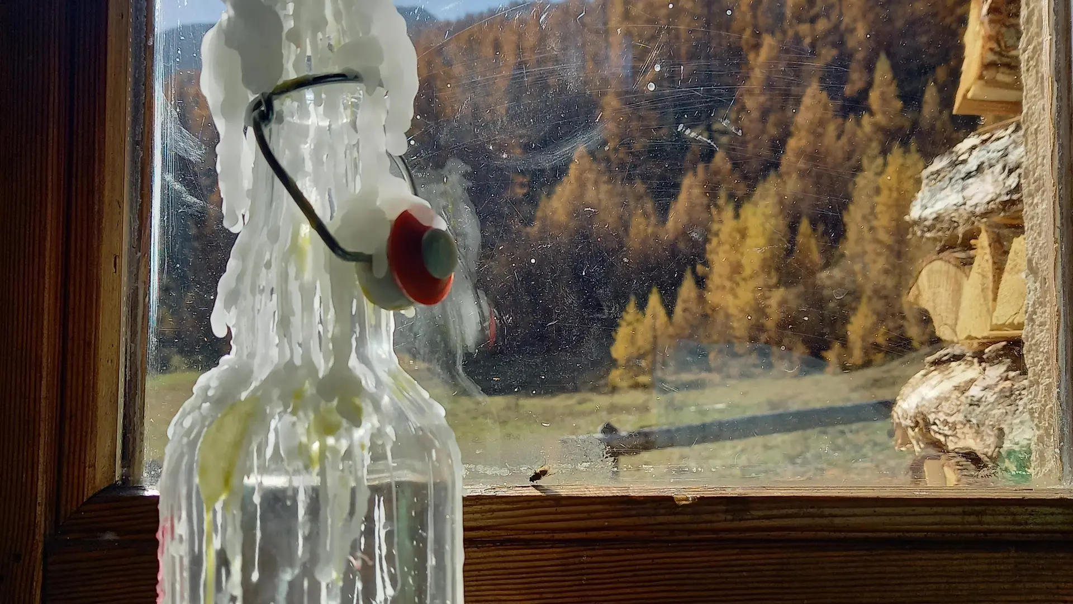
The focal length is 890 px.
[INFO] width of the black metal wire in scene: 0.033 m.
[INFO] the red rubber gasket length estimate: 0.024 m.
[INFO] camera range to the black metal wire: 0.236 m.
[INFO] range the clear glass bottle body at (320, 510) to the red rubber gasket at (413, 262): 0.070 m.
